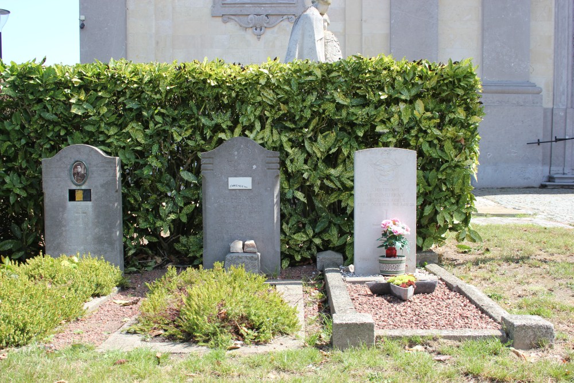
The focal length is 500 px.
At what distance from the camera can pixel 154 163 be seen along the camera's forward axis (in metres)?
6.70

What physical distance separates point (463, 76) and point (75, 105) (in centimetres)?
520

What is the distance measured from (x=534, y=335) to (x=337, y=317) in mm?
1509

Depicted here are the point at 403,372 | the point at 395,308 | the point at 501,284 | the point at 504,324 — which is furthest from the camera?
the point at 501,284

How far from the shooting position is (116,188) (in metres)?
6.25

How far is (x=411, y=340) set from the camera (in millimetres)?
3947

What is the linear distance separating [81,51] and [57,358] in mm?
12997

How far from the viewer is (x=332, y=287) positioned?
5.27m

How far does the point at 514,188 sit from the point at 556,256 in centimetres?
901

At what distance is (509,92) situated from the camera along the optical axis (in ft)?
49.4

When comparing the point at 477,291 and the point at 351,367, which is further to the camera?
the point at 477,291

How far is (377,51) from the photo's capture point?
14930mm

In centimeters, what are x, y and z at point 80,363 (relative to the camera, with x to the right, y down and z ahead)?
(-147, 122, 354)

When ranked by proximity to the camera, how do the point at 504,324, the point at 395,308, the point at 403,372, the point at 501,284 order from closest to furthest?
1. the point at 403,372
2. the point at 504,324
3. the point at 395,308
4. the point at 501,284

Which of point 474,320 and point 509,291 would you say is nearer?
point 474,320

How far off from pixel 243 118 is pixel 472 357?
4.27m

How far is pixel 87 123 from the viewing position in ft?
22.4

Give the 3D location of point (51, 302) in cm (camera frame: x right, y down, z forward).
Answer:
(-204, 96, 431)

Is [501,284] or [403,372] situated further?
[501,284]

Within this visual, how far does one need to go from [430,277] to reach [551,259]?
2070 mm

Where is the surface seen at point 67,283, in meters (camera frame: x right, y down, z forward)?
(-2.19, 0.92, 4.95)

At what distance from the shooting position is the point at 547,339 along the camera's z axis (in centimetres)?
382

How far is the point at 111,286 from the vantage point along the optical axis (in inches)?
217
